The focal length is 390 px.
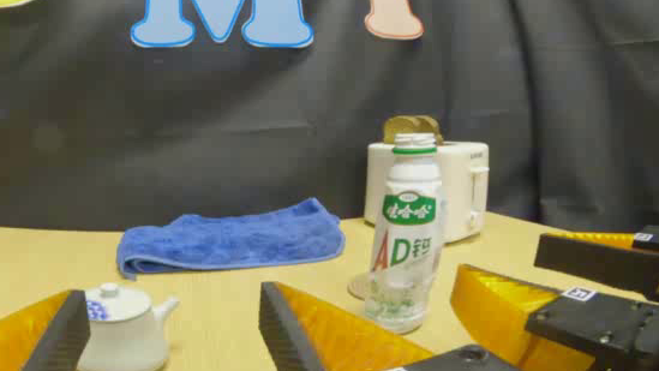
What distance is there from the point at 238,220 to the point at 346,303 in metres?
0.295

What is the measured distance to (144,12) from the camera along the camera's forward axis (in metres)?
0.553

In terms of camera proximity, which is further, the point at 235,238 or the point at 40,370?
the point at 235,238

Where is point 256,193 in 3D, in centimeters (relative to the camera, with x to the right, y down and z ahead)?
(-13.6, 1.8, 71.6)

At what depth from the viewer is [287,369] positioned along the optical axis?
11.1cm

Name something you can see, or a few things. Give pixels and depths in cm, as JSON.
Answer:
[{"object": "teapot", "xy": [123, 335], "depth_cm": 22.4}]

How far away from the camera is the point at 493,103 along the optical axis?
0.833 m

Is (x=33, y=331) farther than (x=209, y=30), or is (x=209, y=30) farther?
(x=209, y=30)

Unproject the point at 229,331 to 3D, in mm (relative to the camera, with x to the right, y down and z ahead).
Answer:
(-81, 161, 340)

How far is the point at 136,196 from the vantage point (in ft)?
2.045

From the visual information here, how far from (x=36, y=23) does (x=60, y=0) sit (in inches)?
2.59

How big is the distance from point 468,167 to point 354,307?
1.044ft

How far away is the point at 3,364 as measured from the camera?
66 mm

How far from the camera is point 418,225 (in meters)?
0.309

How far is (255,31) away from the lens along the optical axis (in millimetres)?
649

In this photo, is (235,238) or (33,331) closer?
(33,331)

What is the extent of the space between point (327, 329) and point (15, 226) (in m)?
0.703

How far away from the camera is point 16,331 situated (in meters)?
0.083
